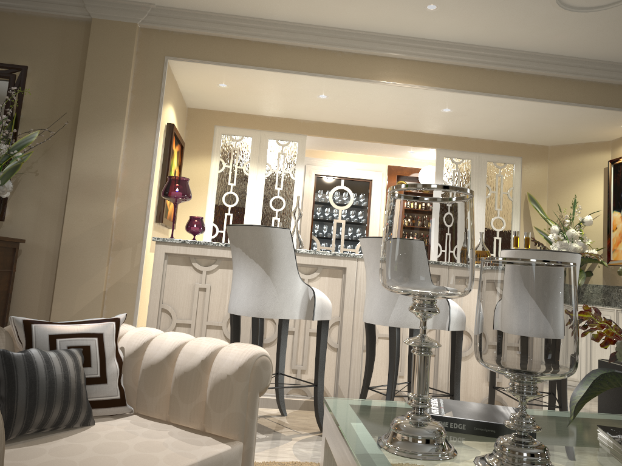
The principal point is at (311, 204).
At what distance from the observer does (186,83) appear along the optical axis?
3.99 meters

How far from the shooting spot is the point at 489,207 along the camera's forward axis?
4800 millimetres

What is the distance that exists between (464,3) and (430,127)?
61.4 inches

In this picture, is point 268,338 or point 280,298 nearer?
point 280,298

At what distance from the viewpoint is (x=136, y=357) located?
1440mm

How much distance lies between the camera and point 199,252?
117 inches

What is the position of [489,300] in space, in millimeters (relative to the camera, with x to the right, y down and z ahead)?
(431, 231, 1295)

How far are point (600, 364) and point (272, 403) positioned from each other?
1.93 m

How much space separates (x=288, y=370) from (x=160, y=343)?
1.68 metres

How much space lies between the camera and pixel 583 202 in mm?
4652

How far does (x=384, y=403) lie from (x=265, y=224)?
3.91m

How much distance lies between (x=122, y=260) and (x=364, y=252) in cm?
162

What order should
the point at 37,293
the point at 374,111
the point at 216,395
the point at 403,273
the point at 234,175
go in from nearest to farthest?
1. the point at 216,395
2. the point at 403,273
3. the point at 37,293
4. the point at 374,111
5. the point at 234,175

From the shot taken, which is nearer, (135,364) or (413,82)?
(135,364)

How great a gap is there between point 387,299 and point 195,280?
3.65ft

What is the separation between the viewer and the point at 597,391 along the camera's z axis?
1.46m

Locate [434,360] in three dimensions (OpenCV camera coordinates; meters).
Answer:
(0.70, 0.89, 3.07)

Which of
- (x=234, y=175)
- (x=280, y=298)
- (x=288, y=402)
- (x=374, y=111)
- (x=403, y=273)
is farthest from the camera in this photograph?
(x=234, y=175)

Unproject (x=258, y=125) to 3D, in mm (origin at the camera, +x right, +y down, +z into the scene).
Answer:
(-455, -684, 4655)

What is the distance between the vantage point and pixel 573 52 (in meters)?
3.71

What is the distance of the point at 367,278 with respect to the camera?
2.63 m

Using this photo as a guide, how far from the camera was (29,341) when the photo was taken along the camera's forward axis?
1.28 meters
